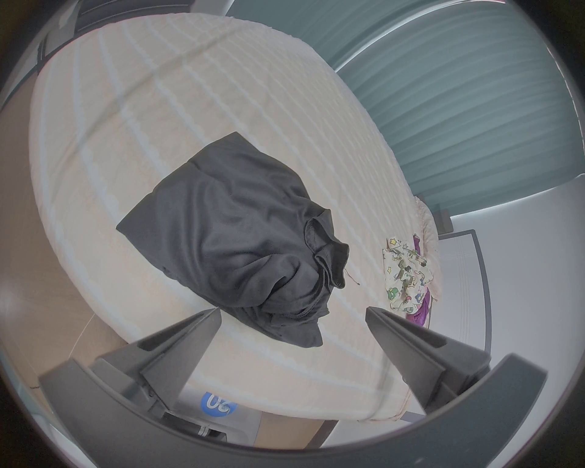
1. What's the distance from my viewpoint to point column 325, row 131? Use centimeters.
about 40.5 cm
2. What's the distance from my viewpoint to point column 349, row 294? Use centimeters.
about 32.0 cm
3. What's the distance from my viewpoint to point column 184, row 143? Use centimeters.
about 17.6 cm
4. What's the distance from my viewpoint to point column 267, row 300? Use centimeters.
about 18.0 cm
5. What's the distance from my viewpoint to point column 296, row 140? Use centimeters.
about 31.7 cm
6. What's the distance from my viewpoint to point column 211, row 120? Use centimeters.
about 20.6 cm
